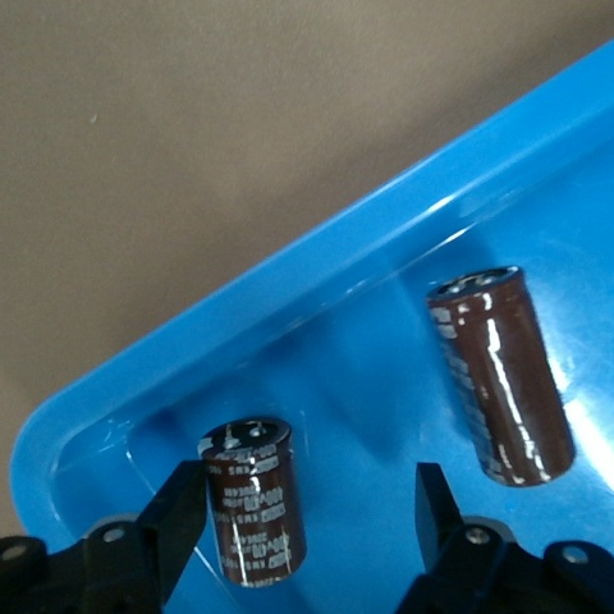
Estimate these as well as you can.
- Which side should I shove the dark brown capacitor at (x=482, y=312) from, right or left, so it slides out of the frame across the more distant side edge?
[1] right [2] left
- 1
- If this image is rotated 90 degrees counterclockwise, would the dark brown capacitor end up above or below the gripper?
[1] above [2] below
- 1
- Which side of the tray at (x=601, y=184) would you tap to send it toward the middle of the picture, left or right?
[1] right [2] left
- 1
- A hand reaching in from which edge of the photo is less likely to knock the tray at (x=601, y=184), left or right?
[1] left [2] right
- 1
